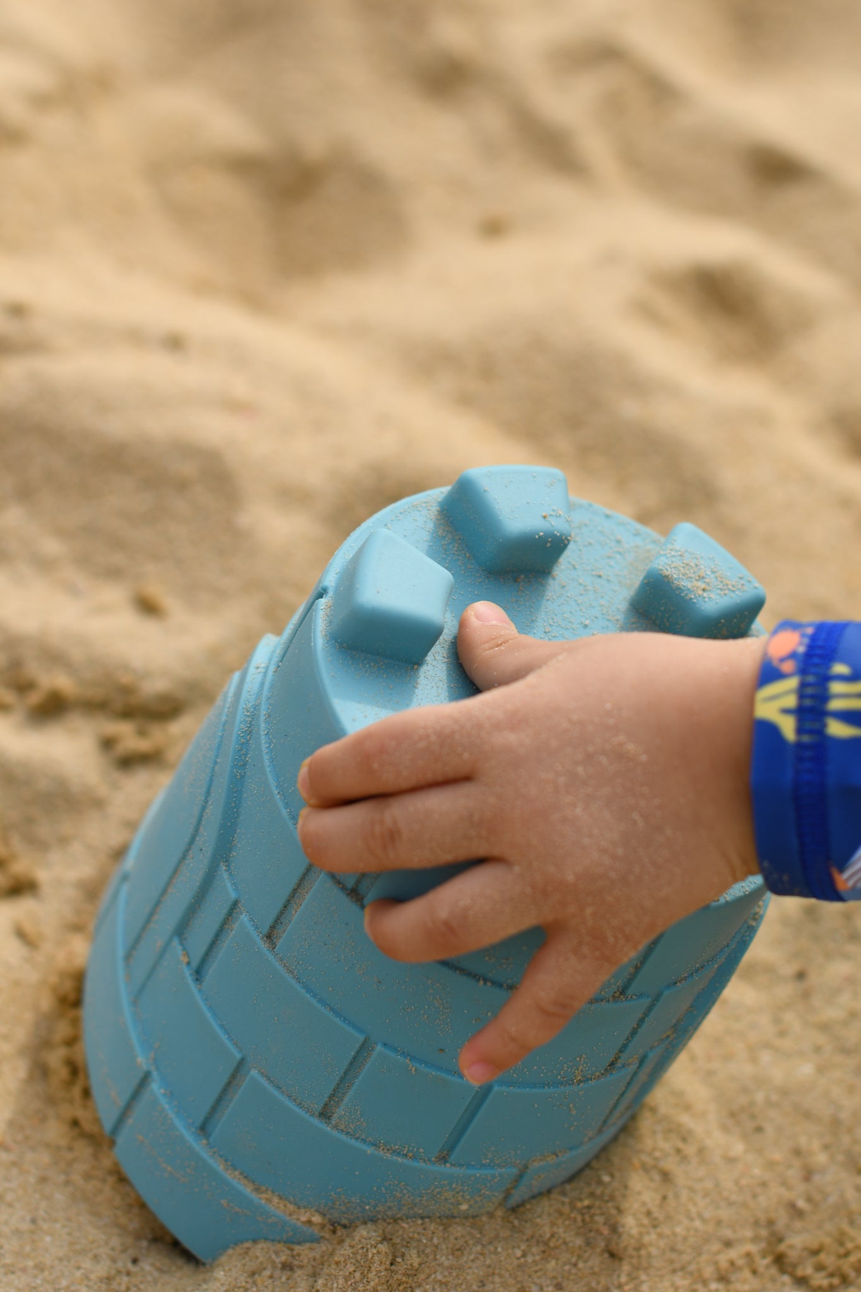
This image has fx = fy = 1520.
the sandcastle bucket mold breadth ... 11.6 centimeters
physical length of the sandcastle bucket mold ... 17.0 centimeters
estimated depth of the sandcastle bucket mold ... 28.7 centimeters
